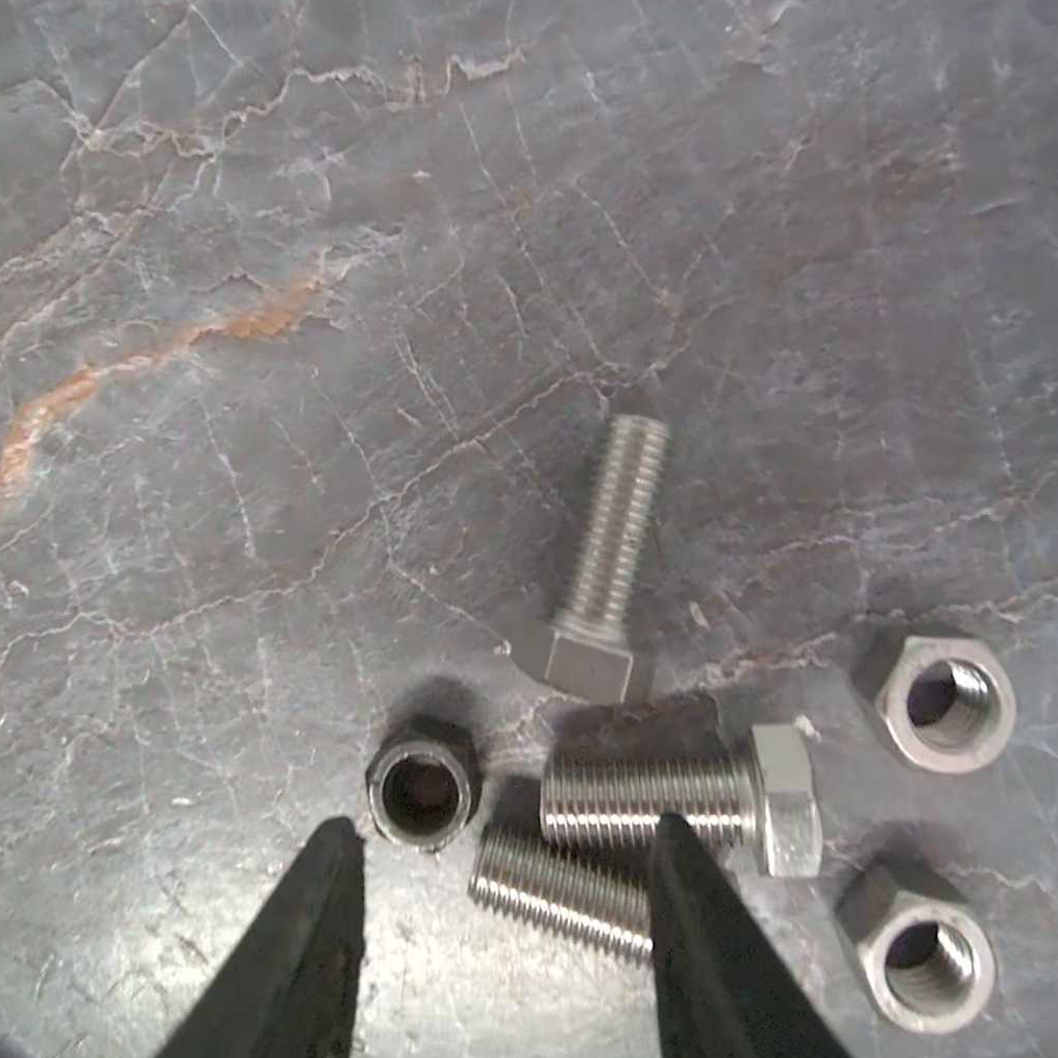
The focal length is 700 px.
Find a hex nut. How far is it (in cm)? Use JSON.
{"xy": [923, 957], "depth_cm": 14.0}
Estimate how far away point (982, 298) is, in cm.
14.1
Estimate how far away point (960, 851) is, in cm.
14.2
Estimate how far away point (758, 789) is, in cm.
12.6
